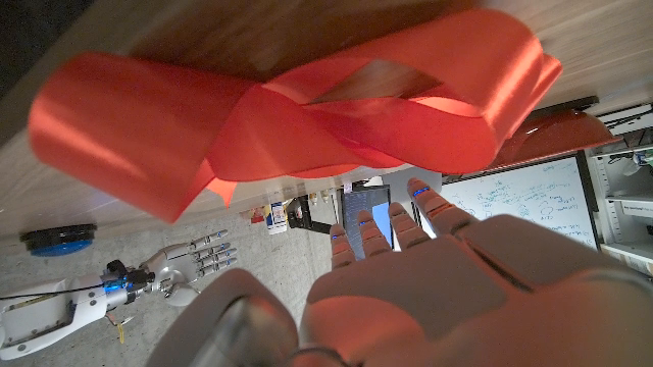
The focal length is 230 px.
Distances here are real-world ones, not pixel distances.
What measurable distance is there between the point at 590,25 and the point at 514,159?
25.0 cm

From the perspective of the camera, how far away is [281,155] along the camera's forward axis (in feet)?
0.309

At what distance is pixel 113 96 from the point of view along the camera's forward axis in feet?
0.213

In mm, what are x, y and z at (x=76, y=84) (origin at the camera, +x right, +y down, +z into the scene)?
(-69, -28, 62)

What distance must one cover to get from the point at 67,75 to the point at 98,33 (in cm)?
1.4

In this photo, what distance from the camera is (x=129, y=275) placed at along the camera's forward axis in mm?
404

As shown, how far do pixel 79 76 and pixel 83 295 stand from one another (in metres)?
0.462

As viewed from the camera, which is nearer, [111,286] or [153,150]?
[153,150]

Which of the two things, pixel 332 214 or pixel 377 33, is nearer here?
pixel 377 33

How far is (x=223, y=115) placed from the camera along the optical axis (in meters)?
0.076

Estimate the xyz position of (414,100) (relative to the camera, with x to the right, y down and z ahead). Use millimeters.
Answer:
(60, -60, 156)

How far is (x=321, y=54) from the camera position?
9.2 centimetres

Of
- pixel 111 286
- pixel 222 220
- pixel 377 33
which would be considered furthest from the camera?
pixel 222 220

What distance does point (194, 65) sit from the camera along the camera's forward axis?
0.274ft

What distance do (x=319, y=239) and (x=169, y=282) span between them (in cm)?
171.9

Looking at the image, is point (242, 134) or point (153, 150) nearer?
point (153, 150)

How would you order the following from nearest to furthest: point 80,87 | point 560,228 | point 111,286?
point 80,87 → point 111,286 → point 560,228

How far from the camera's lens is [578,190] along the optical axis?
65.38 inches

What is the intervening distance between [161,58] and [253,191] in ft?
1.293

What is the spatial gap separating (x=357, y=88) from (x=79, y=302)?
500 mm

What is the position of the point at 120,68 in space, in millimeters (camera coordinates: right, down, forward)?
(-61, -34, 67)

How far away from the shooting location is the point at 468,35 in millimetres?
75

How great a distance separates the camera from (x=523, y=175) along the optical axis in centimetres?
178.1
